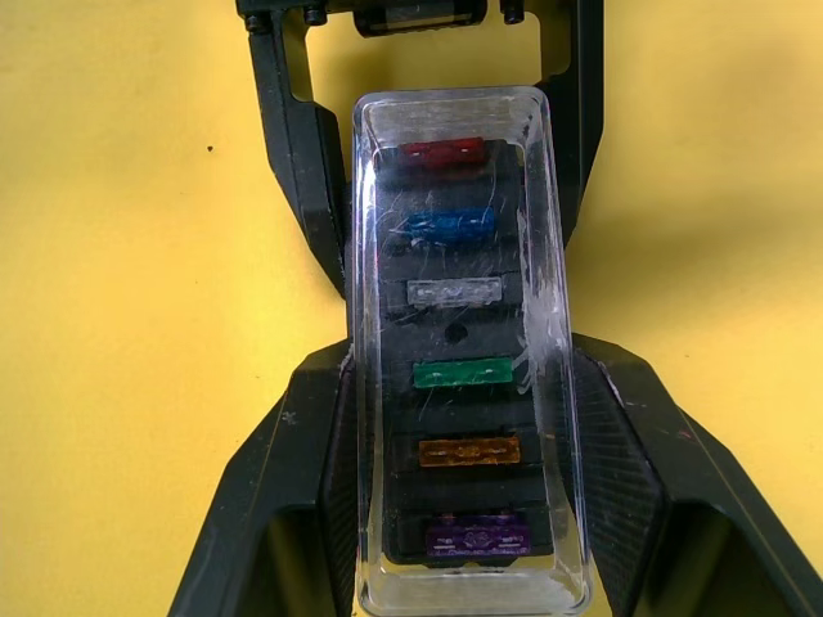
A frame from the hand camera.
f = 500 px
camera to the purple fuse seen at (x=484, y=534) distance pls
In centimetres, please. Around 8.5 cm.
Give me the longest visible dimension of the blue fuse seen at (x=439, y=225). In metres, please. 0.017 m end to end.
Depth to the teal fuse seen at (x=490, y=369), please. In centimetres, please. 8.8 cm, roughly.
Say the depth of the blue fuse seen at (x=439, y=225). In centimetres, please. The depth is 9.6 cm.
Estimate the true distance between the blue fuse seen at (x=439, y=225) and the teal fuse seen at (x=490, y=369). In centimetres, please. Around 2.9 cm.
